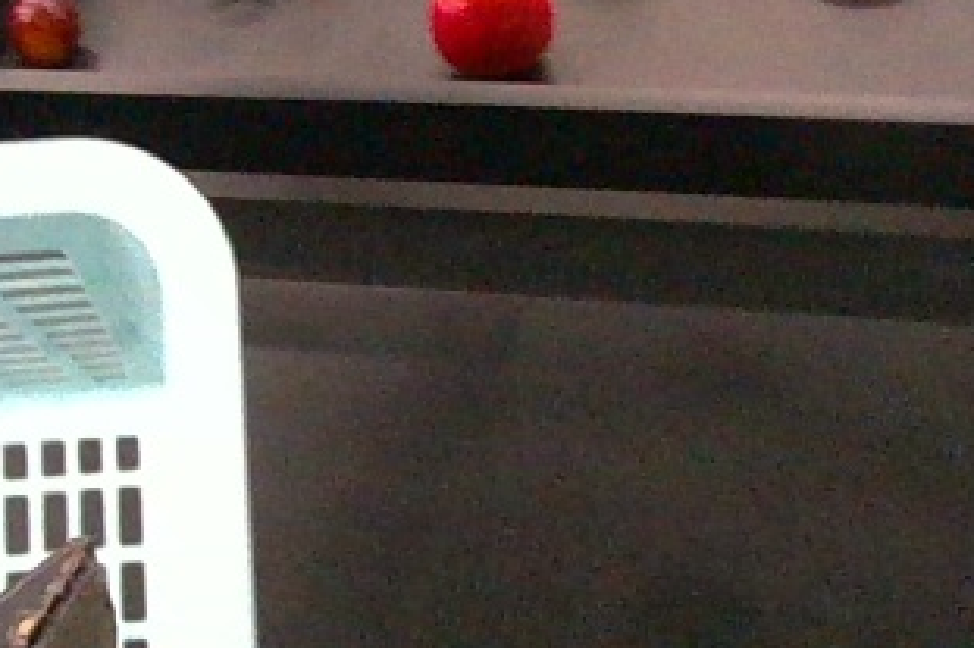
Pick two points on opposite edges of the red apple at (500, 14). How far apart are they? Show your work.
Real size: about 9.1 cm
Endpoints: (430, 14), (552, 14)
Apparent size = 552 - 430 = 122 px
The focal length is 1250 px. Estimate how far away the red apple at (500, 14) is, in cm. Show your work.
Distance from the camera = focal length * real size / apparent size = 1250 * 9.1 / 122 = 93.2 cm
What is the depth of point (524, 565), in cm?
63.6
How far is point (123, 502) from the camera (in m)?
0.468
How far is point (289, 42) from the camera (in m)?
1.024
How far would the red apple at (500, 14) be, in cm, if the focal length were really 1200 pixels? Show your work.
Distance from the camera = focal length * real size / apparent size = 1200 * 9.1 / 122 = 89.5 cm
